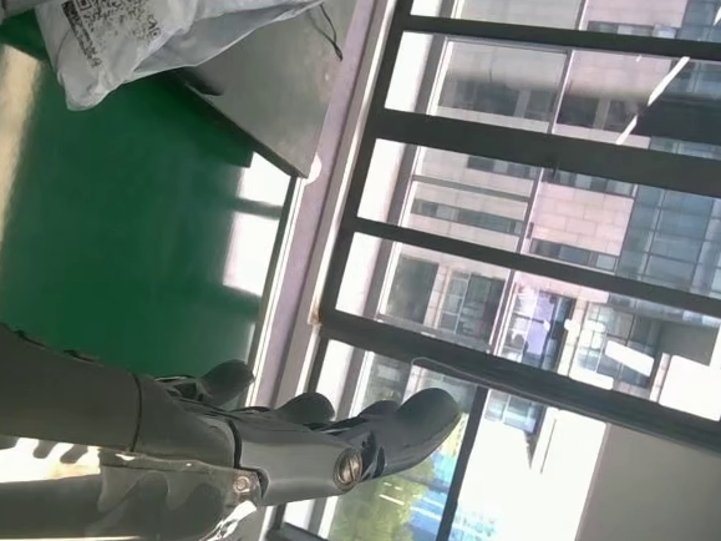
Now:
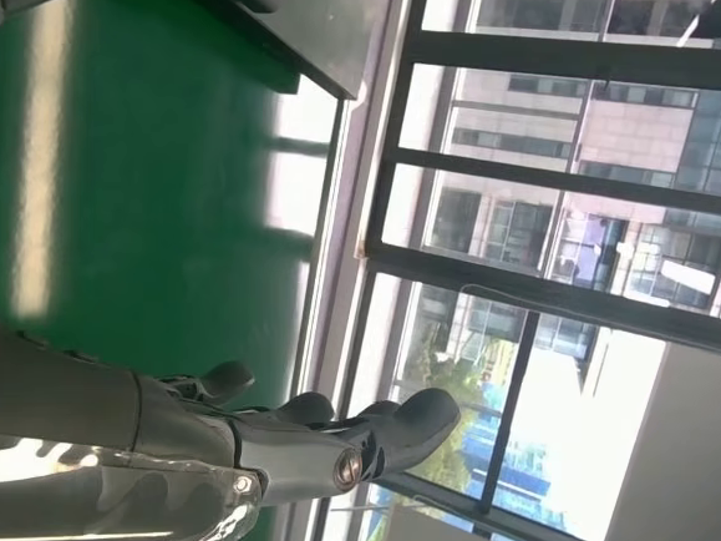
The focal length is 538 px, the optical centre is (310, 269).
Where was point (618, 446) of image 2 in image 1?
[563, 527]
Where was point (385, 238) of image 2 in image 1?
[340, 304]
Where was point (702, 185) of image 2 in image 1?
[643, 269]
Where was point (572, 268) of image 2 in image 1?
[522, 342]
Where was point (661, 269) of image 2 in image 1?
[605, 349]
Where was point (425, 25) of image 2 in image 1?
[388, 104]
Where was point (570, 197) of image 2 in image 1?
[521, 274]
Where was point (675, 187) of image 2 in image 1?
[618, 271]
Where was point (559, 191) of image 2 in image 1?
[510, 268]
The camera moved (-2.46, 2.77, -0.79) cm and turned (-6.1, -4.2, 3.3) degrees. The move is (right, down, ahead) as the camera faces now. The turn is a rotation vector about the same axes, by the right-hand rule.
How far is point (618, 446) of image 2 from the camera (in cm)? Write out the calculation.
Match in image 1: (563, 527)
Lens distortion: small
Corrected for the turn = (563, 527) rotated by (6.1, 4.2, -3.3) degrees = (614, 452)
Shift in y = 452 - 446 = 6 px, too small to triangulate
Depth ~ 254.2 cm
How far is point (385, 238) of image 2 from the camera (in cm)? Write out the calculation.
Match in image 1: (340, 304)
Lens distortion: small
Corrected for the turn = (340, 304) rotated by (6.1, 4.2, -3.3) degrees = (380, 244)
Shift in y = 244 - 238 = 6 px, too small to triangulate
Depth ~ 306.2 cm
